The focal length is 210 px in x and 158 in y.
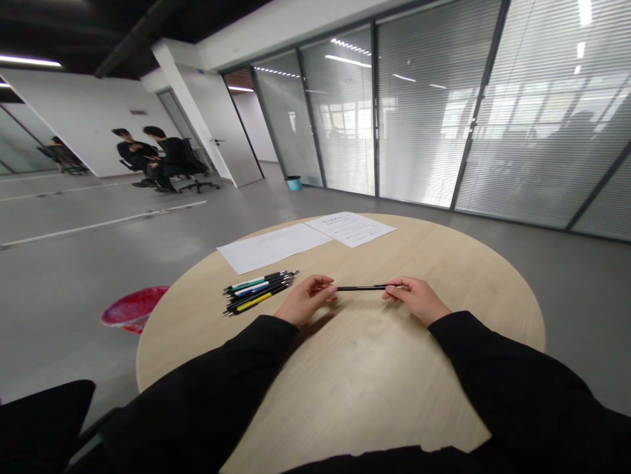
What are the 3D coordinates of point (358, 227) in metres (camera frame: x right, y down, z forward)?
(0.156, -0.048, 0.780)

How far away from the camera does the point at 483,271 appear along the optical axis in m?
0.454

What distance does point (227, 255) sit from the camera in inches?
28.31

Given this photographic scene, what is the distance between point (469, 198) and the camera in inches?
94.38

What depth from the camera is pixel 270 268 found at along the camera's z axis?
622 millimetres

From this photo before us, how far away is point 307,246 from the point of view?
0.702m

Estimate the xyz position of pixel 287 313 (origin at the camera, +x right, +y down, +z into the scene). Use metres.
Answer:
(-0.044, 0.170, 0.378)

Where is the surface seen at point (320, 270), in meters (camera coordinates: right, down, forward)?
(0.014, 0.116, 0.579)

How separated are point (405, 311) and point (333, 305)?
14.9 centimetres

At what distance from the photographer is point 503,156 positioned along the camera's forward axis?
11.951 ft

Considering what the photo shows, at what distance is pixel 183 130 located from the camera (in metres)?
7.217

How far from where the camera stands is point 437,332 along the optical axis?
31.3cm

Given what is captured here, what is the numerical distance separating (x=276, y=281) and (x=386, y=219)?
1.683 ft

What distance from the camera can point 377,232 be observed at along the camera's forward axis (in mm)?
723
